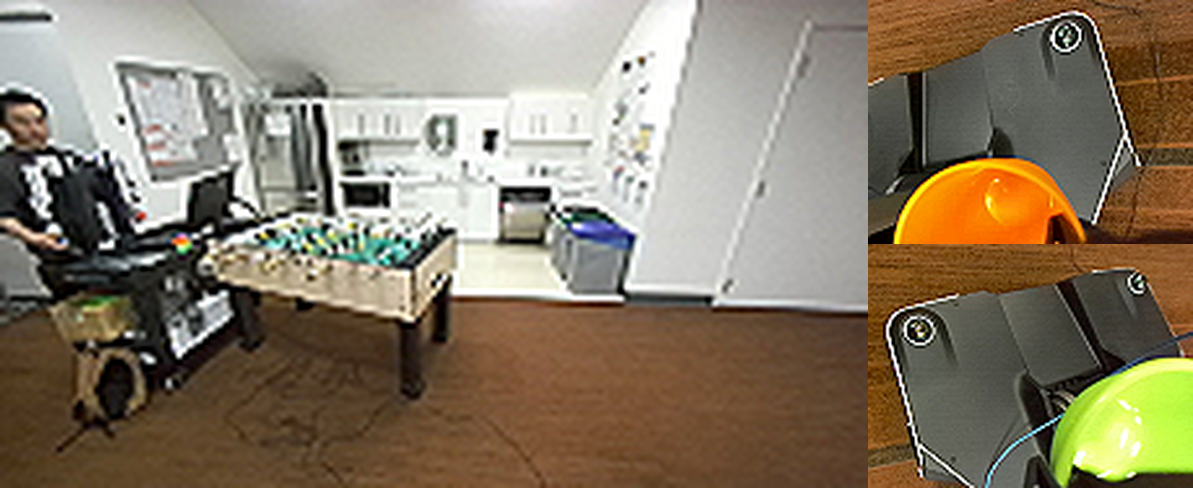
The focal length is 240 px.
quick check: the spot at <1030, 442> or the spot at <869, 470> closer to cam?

the spot at <1030, 442>

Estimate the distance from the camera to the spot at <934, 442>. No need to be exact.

0.38 metres

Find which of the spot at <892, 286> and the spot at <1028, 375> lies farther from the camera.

the spot at <892, 286>

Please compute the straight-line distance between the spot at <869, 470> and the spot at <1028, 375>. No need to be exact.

0.51 metres

